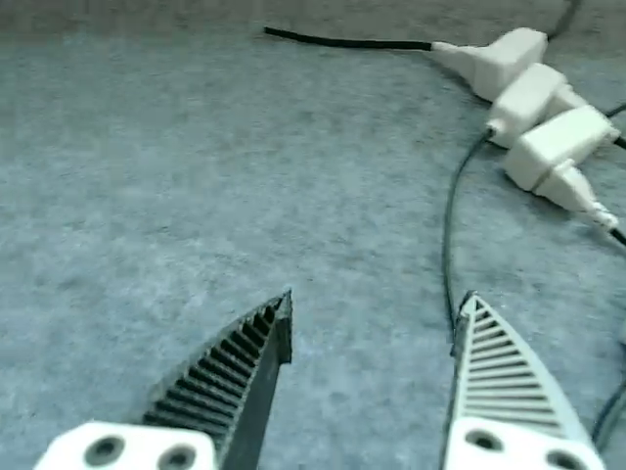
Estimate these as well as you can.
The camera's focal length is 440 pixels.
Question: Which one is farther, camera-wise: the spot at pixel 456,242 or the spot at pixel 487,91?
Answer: spot at pixel 487,91

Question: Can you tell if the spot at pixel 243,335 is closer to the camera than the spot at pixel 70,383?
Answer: yes

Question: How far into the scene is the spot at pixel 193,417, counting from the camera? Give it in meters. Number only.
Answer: 0.084

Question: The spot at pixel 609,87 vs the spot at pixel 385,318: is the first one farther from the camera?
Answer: yes

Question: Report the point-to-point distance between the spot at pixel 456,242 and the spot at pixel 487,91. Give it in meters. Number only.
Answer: 0.117

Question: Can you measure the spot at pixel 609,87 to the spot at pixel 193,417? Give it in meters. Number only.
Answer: 0.327

